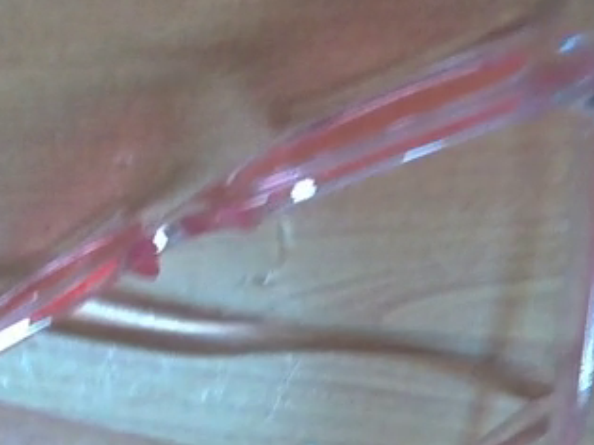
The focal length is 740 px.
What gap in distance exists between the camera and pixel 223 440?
17.8cm

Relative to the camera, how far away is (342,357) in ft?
0.549

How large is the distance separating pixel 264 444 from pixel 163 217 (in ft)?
0.207

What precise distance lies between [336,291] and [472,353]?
0.034 meters

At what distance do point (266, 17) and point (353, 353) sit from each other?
75 millimetres

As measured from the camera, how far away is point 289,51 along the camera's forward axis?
0.464ft

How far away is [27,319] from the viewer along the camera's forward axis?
167 millimetres

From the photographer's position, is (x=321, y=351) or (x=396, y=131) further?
(x=321, y=351)

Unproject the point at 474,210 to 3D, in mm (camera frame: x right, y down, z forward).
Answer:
(36, -2, 152)

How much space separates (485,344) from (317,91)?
0.067 m

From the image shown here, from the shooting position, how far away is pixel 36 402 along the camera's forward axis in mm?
176

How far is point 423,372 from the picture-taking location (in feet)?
0.551

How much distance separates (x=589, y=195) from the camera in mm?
150

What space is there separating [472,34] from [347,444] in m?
0.098

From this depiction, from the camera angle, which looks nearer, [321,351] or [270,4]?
[270,4]

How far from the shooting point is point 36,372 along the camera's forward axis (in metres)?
0.173

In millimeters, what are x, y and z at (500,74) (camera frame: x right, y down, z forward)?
(38, -27, 141)

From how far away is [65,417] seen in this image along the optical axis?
0.178m

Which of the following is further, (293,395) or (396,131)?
(293,395)

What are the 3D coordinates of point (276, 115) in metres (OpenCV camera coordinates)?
(-0.004, -0.021, 0.146)

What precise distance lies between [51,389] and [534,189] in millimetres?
119
